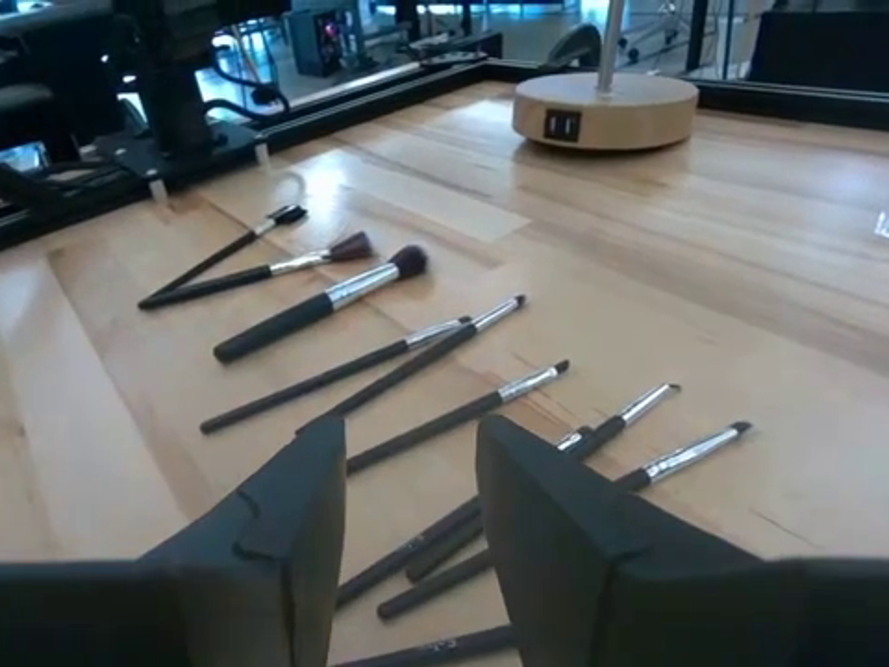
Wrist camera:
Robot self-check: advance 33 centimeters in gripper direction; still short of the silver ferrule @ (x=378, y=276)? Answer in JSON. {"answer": false}
